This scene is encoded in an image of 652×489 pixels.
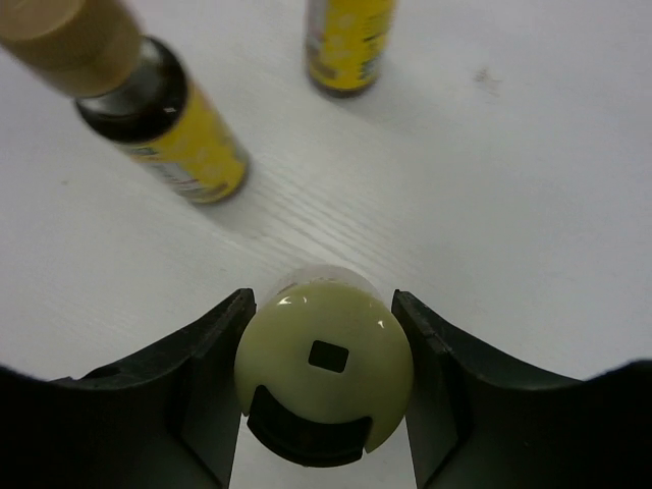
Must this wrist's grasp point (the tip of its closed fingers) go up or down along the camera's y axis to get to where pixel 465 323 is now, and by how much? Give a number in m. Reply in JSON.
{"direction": "down", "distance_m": 0.025}

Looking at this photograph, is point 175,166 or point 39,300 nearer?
point 175,166

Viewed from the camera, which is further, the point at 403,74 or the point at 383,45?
the point at 403,74

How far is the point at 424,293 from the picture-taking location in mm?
227

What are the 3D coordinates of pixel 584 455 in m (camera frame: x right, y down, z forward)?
(0.028, 0.023, 0.042)

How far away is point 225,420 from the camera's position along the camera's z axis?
0.353 ft

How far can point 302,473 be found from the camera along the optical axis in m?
0.217

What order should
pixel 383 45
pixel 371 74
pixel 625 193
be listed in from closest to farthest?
pixel 383 45
pixel 371 74
pixel 625 193

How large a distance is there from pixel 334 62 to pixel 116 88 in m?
0.123

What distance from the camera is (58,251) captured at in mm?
222

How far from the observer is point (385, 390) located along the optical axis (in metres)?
0.101

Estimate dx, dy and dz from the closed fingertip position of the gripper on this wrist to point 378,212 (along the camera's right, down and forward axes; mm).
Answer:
(32, -38, 81)

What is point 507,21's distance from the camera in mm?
243

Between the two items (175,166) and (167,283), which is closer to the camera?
(175,166)

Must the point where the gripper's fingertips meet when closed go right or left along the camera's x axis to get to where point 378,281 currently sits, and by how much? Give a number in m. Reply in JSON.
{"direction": "right", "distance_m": 0.032}

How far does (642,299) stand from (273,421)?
0.239 metres

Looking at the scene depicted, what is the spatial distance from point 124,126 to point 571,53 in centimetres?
25.8

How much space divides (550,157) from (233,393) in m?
0.223

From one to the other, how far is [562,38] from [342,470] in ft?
0.938

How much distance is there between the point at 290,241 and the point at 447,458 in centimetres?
16.0

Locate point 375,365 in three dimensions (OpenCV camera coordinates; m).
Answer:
(0.013, 0.031, 0.102)

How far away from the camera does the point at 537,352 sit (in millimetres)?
227

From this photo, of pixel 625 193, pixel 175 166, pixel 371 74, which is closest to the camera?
pixel 175 166

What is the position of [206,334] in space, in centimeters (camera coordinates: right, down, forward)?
(-2.9, 2.3, 9.9)

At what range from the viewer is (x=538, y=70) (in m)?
0.241

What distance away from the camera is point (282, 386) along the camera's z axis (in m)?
0.101

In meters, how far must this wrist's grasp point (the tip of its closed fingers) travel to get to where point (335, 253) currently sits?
0.080
